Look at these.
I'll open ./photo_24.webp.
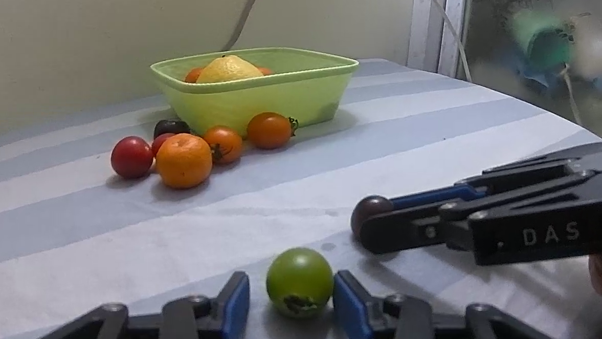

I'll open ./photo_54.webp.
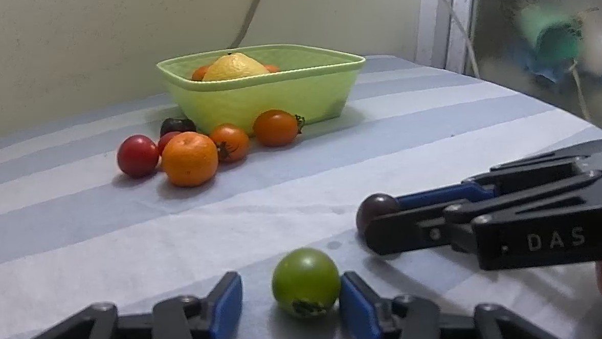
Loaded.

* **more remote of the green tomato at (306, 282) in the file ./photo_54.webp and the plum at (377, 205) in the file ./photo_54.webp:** the plum
